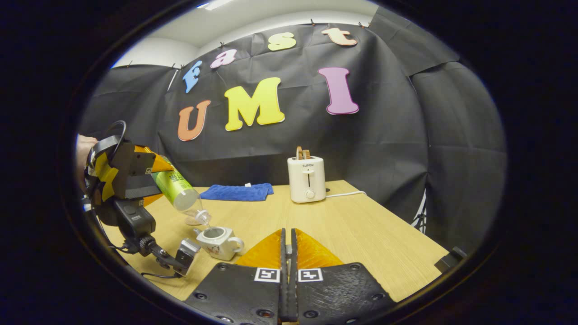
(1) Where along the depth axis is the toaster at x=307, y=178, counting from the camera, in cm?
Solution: 47.0 cm.
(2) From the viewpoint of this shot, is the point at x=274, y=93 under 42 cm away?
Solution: Nope.
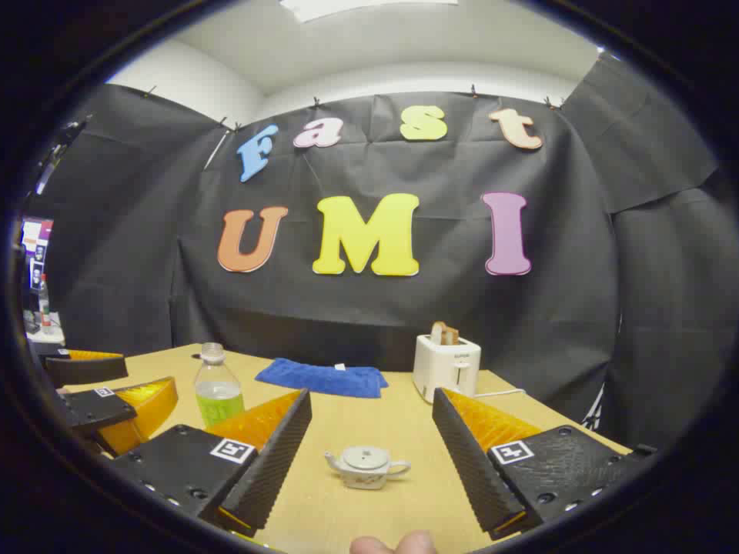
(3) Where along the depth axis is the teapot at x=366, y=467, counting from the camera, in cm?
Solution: 18.1 cm.
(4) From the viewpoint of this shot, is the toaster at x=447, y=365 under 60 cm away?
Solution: Yep.
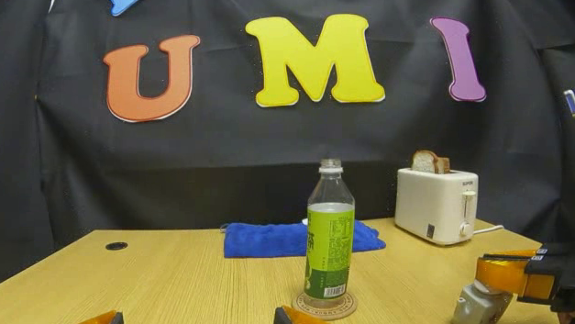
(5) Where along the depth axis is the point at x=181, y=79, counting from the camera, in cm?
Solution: 72.5 cm.
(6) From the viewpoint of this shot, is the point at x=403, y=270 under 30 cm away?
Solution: Nope.
